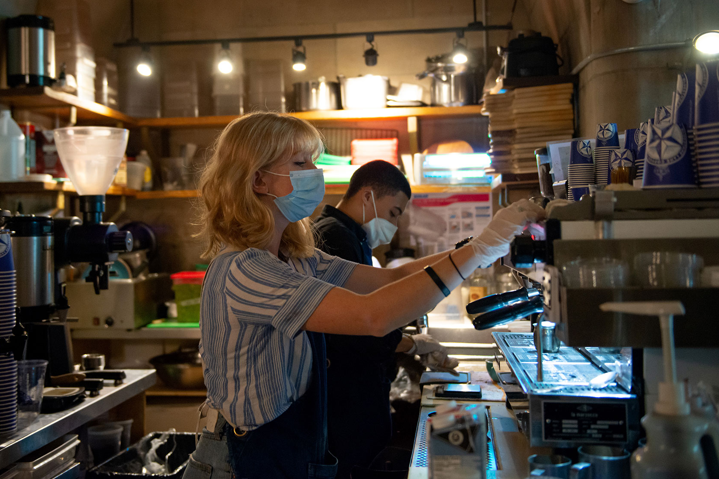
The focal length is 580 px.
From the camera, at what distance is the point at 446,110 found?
3.80 m

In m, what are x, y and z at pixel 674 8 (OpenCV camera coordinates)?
(1.26, -0.92, 2.31)

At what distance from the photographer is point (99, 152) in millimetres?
2719

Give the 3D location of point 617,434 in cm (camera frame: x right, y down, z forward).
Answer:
(47, 36, 106)

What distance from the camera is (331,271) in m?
1.83

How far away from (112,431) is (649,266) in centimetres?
239

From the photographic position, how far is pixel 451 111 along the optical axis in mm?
3797

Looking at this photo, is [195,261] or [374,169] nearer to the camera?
[374,169]

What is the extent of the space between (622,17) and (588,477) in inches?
79.5

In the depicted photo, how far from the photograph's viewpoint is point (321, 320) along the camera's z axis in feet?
4.16

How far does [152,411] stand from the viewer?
12.7ft

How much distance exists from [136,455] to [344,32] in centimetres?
315

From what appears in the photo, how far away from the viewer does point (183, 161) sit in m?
4.16

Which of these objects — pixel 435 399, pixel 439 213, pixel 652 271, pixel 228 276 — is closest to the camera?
pixel 652 271

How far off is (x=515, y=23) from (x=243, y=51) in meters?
1.99

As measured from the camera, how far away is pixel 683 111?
111cm

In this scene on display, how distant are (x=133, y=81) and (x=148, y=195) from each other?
2.73 ft

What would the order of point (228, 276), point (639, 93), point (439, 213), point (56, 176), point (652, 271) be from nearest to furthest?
point (652, 271) < point (228, 276) < point (639, 93) < point (56, 176) < point (439, 213)

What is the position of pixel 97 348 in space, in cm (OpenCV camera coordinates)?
(-182, 75, 402)

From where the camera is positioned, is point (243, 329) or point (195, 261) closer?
point (243, 329)

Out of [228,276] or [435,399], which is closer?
[228,276]

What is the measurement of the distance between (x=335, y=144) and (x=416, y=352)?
2075 mm

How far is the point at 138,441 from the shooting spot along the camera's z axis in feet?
8.75
